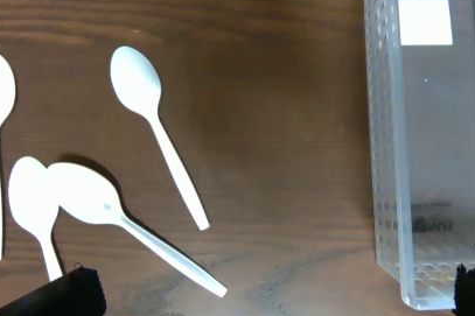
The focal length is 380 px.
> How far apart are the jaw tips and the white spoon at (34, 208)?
I'd put it at 27.8 centimeters.
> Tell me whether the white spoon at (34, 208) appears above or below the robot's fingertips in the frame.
In the frame, the white spoon at (34, 208) is above the robot's fingertips.
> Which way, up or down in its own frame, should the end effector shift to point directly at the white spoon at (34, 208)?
Move down.
